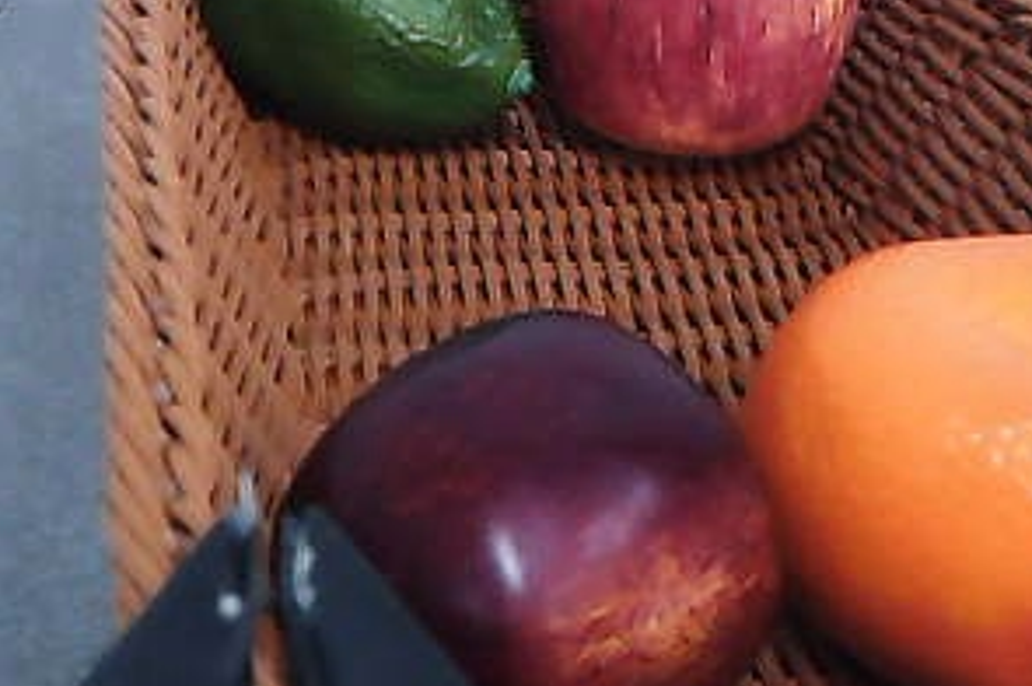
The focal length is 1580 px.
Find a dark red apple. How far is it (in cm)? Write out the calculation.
Location: (564, 505)
Opposite edges: (412, 357), (729, 684)
Apparent size = sqrt((729 - 412)^2 + (684 - 357)^2) = 455 px
Actual size: about 5.8 cm
Distance = focal length * actual size / apparent size = 1580 * 5.8 / 455 = 20.1 cm
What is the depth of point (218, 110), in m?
0.341
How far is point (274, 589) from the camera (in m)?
0.134
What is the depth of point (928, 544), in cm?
21.0
